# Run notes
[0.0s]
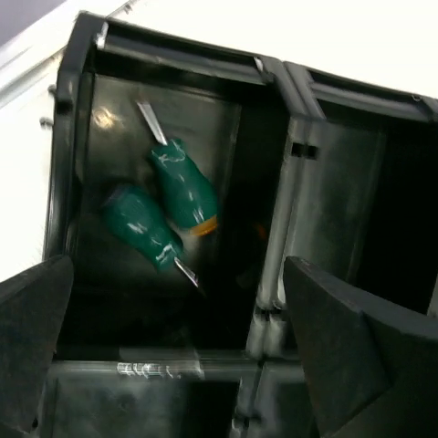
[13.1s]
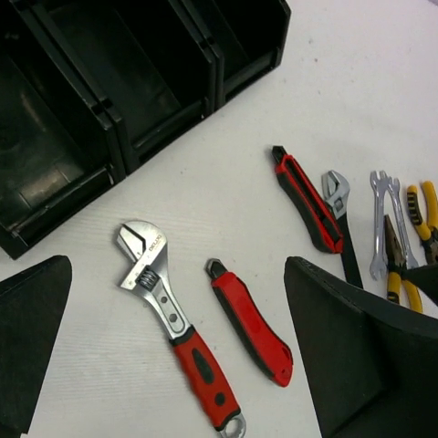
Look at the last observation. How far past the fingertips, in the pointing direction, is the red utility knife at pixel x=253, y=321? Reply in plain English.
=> I'd say 7.7 centimeters.
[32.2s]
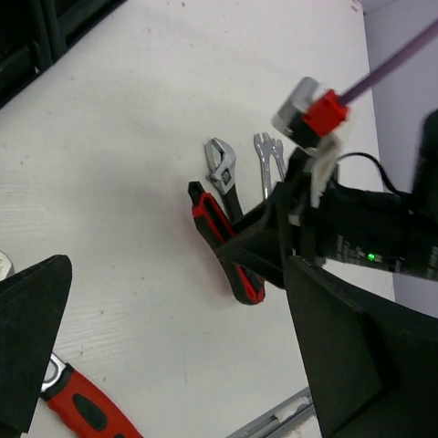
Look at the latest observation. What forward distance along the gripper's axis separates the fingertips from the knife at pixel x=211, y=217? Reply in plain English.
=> That'd be 14.0 centimeters.
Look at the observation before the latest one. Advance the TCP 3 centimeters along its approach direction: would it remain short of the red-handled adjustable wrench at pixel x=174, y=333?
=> Yes.
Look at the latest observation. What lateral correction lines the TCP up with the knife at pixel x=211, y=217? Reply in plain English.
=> 2.6 centimeters right, more or less.
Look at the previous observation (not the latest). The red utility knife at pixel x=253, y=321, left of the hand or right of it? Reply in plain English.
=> Right, judging by the image.
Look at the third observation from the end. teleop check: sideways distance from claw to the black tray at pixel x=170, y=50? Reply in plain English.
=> My estimate is 0.5 centimeters left.
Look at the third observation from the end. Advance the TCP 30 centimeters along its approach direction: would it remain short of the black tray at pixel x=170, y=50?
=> No.
